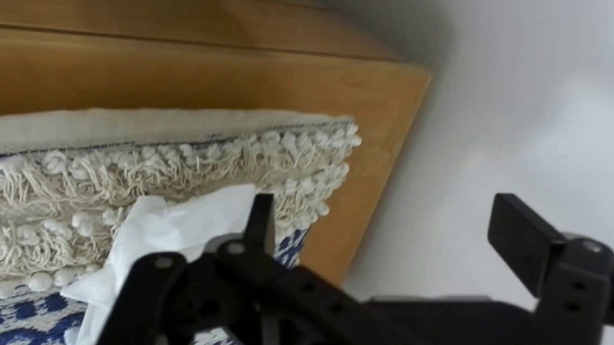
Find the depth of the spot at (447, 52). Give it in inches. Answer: 24.5 in
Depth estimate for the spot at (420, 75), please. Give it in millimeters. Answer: 536 mm
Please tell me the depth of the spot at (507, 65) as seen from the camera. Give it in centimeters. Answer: 54.8 cm
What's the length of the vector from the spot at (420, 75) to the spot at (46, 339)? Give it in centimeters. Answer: 50.5 cm
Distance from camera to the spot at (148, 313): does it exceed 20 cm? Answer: no
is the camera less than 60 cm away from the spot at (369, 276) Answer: no
